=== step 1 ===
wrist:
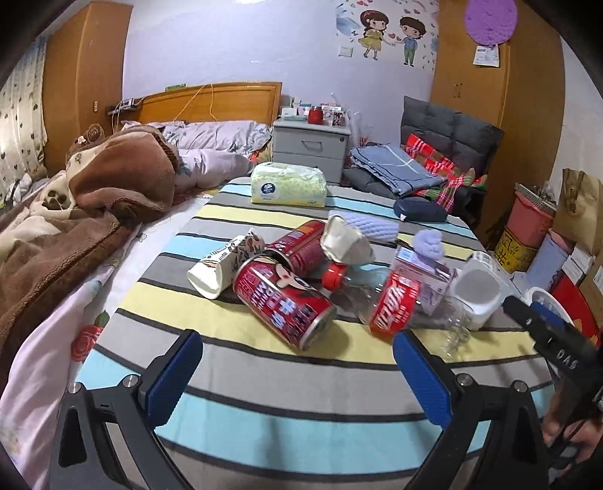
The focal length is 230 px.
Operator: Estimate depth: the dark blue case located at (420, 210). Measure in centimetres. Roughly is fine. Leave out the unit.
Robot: 42
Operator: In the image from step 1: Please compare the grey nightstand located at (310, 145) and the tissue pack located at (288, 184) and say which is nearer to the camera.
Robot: tissue pack
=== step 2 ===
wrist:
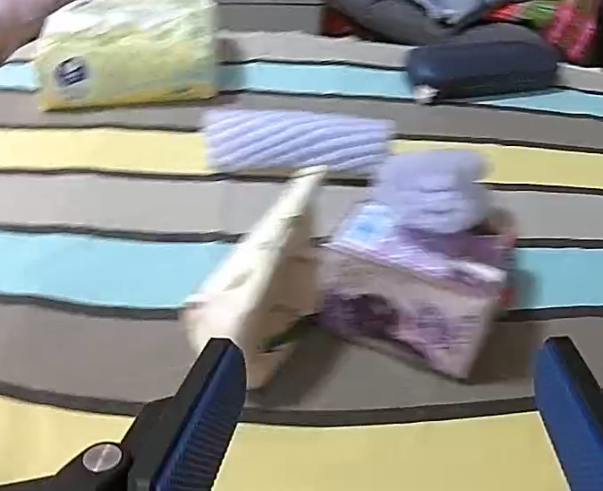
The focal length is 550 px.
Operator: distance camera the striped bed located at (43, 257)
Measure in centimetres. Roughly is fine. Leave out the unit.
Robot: 27
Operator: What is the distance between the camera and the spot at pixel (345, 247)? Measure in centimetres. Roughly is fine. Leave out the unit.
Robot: 21
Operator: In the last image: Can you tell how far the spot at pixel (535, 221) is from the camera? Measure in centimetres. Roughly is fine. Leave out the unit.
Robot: 30
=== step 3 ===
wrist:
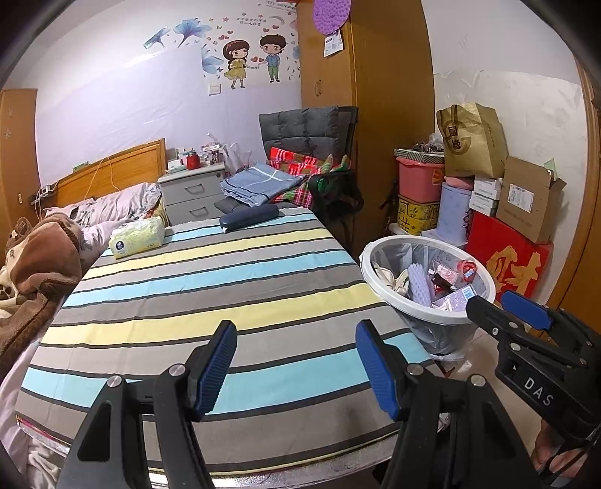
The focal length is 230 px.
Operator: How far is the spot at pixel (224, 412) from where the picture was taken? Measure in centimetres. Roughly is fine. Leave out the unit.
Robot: 16
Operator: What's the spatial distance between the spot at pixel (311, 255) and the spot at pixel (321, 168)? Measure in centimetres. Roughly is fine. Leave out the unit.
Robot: 55
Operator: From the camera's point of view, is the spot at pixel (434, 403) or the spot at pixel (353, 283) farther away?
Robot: spot at pixel (353, 283)
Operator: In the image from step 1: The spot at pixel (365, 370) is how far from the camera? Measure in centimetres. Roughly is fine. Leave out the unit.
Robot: 18
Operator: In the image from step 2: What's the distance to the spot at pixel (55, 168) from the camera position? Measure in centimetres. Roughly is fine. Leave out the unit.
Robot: 32
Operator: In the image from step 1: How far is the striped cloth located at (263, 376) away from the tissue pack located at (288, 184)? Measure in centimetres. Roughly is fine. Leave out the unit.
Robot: 31
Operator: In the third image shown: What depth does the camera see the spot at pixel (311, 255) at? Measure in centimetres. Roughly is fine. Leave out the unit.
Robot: 39
